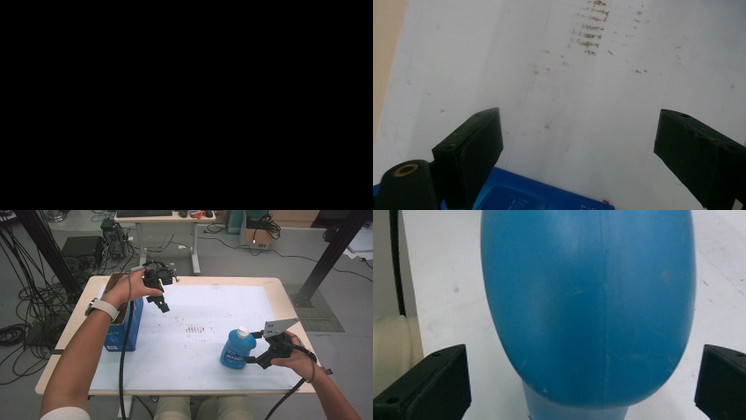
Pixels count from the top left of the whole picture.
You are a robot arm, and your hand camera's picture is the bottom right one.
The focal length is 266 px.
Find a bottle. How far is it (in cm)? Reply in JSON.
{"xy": [586, 299], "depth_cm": 4.9}
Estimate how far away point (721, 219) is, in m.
0.32
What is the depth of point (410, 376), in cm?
7.3
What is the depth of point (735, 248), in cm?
29.5
